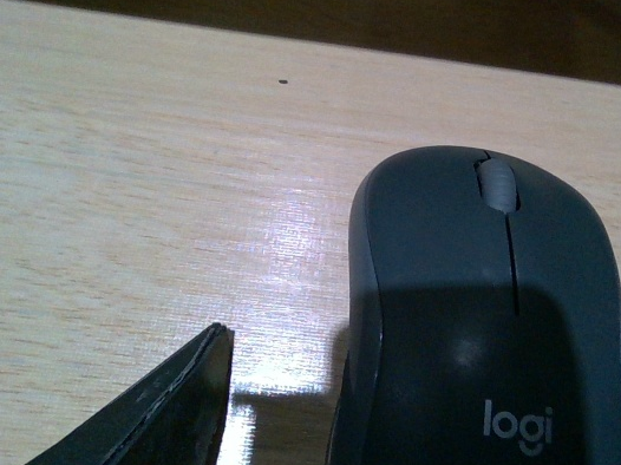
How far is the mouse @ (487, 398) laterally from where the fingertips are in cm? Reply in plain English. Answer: I need to move sideways to line up with the mouse, and the move is 1.0 centimeters to the right.
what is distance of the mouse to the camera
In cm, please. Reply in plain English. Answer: Seen from the camera, the mouse lies at a depth of 7.5 centimeters.
